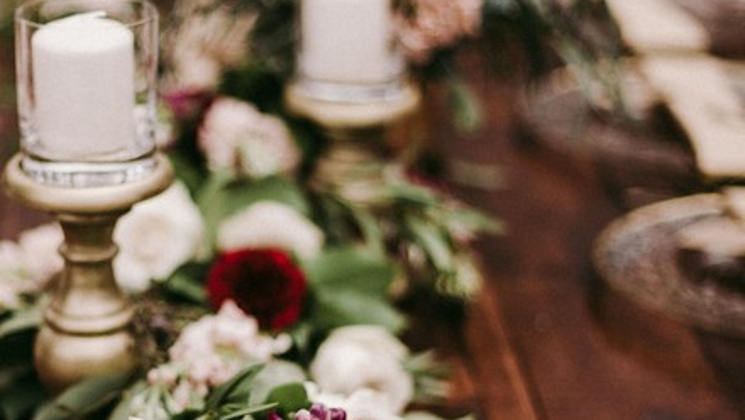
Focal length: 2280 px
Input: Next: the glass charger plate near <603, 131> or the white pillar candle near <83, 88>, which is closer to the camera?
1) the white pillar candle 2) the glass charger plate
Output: 1
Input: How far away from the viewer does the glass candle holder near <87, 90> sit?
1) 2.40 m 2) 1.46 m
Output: 2
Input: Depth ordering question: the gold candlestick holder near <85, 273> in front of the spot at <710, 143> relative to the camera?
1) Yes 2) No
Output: 1
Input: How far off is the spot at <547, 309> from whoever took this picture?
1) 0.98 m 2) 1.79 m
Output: 2
